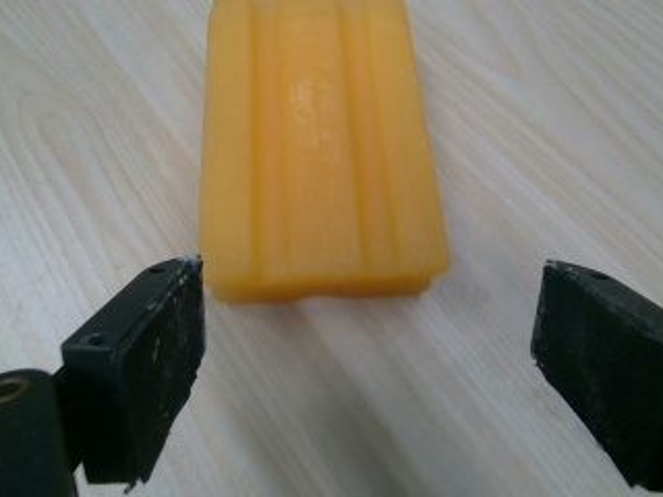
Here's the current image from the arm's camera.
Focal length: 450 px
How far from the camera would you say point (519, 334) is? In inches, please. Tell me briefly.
The estimated depth of point (519, 334) from the camera is 6.1 inches.

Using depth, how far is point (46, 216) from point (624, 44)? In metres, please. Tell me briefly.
Going straight from point (46, 216) to point (624, 44) covers 0.245 metres.

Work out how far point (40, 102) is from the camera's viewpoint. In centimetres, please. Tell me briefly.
The range from the camera to point (40, 102) is 17.2 centimetres.

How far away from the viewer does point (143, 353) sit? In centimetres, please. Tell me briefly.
Along the camera's viewing axis, point (143, 353) is 6.8 centimetres out.

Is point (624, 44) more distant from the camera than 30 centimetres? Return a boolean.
false

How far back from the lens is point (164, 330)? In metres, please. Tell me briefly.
From the viewpoint of this photo, point (164, 330) is 0.075 metres away.

